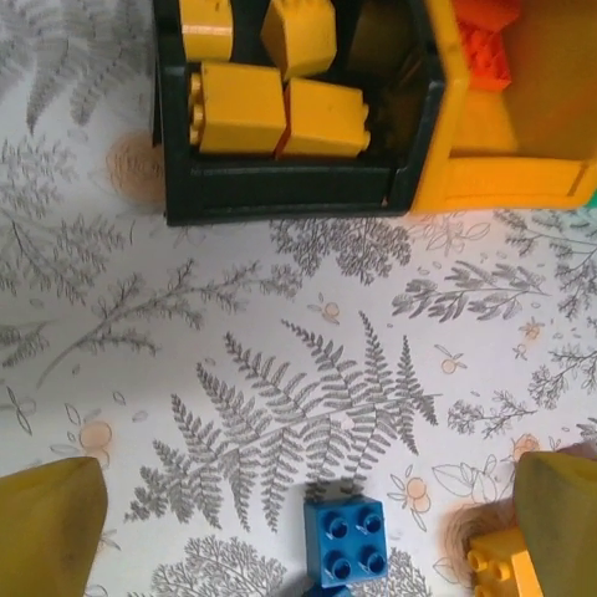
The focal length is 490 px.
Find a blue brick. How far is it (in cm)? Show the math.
Location: (345, 541)
Opposite edges: (306, 545), (385, 538)
Size in the image = √((385 − 306)² + (545 − 538)²) = 79 px
Physical size ≈ 3.5 cm
Depth = focal length × physical size ÷ size in the image = 490 × 3.5 ÷ 79 = 21.7 cm
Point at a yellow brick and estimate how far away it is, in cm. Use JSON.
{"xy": [494, 564], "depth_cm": 22.5}
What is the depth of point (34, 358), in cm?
20.6
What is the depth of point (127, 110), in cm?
24.4
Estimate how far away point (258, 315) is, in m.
0.240
